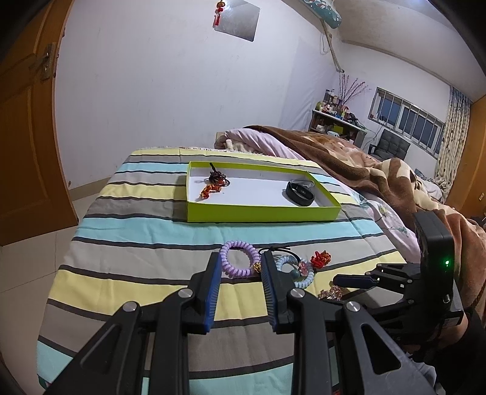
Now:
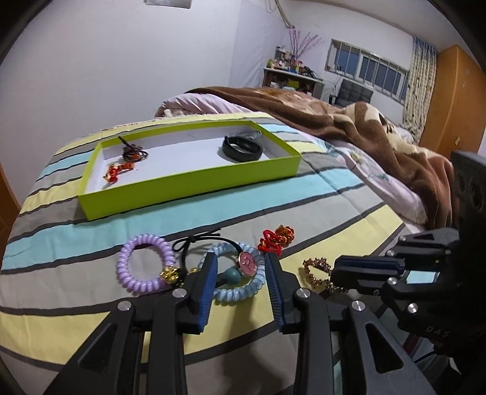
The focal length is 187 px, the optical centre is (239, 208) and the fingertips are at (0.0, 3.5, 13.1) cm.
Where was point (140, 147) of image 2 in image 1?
[224, 175]
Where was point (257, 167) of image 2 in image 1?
[310, 211]
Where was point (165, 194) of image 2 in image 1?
[247, 217]
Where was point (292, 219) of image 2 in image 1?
[329, 249]
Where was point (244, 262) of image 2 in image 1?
[302, 268]
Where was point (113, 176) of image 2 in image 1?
[207, 194]
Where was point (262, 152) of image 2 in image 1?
[314, 200]
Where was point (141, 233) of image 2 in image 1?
[236, 239]
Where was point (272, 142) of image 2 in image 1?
[321, 192]
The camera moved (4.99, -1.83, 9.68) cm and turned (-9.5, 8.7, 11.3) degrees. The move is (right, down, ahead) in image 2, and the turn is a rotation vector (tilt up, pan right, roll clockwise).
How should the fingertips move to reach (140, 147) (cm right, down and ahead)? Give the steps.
Match in image 1: (224, 175)
Lens distortion: too large to triangulate
Depth ≈ 25.0 cm
Right of the camera ≈ -15.4 cm
Down from the camera ≈ -9.5 cm
From the fingertips = (right, down, depth) - fingertips = (-15.4, -9.5, 25.0) - (0.0, 3.5, 13.1) = (-15.4, -13.0, 11.9) cm
Is that point where the fingertips would close? no
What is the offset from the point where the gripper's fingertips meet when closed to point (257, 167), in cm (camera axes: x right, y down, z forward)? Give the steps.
Match in image 1: (310, 211)
Lens distortion: too large to triangulate
Depth ≈ 21.6 cm
Right of the camera = (x - centre x) · depth / focal length = (257 - 239) · 21.6 / 187 = 2.1 cm
Down from the camera = (y - centre y) · depth / focal length = (167 - 208) · 21.6 / 187 = -4.7 cm
From the fingertips = (right, down, depth) - fingertips = (2.1, -4.7, 21.6) - (0.0, 3.5, 13.1) = (2.1, -8.2, 8.5) cm
Is that point where the fingertips would close? no
